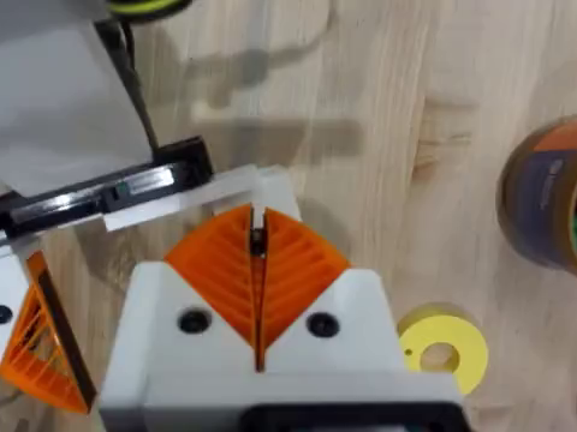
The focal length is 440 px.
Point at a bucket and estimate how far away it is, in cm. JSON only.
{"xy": [551, 160], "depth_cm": 32.8}
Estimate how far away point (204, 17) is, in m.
0.361
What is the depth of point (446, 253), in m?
0.400
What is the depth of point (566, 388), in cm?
42.6
